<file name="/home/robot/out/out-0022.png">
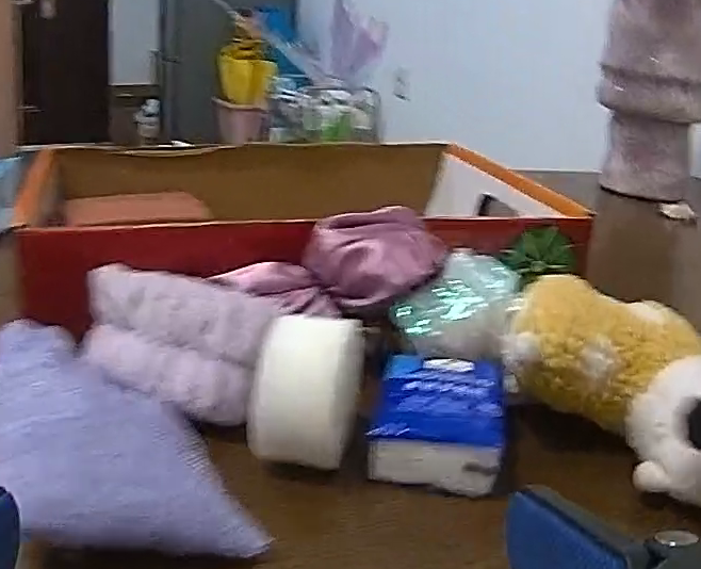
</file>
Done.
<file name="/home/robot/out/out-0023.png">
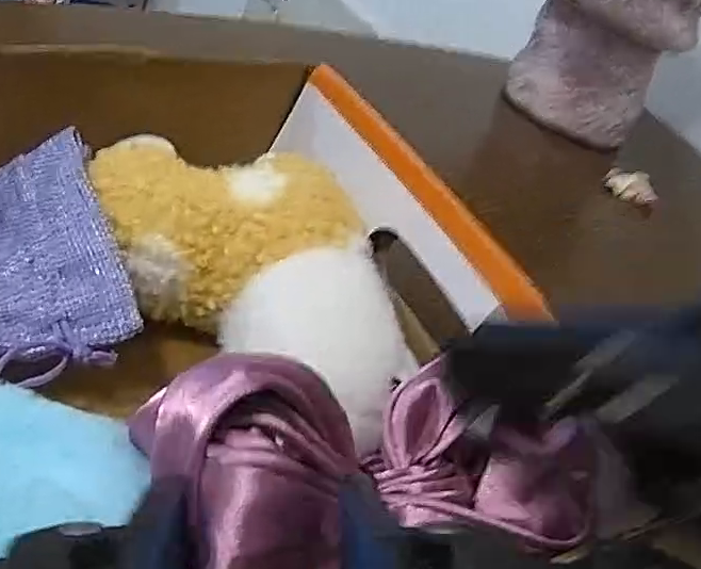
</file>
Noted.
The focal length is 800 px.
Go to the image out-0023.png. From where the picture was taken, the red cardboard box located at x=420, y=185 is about 27.0 cm away.
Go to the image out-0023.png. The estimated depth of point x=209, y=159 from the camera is 32.1 cm.
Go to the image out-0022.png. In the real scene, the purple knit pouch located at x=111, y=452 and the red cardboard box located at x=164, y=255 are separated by 15.2 cm, point to point.
